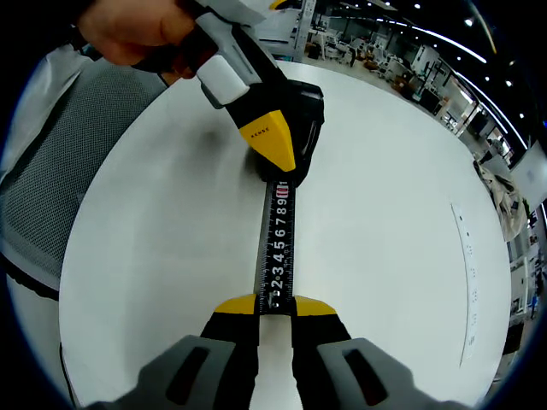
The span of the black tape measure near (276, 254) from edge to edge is 0.9 inches.
